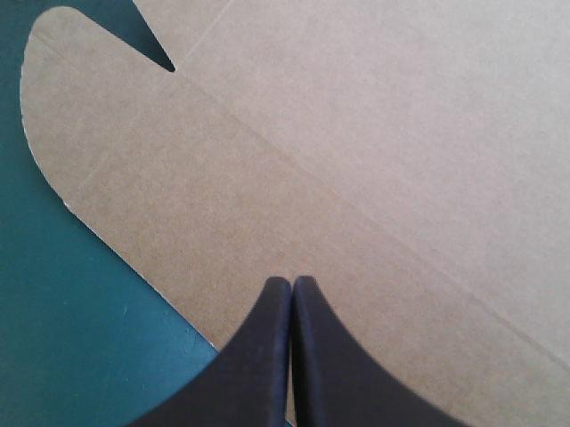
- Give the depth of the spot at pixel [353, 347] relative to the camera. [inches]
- 3.3 in
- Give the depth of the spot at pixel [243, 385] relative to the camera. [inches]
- 2.8 in
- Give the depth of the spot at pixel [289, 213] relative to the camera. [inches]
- 9.0 in
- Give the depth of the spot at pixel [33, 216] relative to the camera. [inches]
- 9.8 in
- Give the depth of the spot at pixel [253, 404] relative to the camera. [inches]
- 2.5 in
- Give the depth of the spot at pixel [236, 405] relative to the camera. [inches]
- 2.5 in
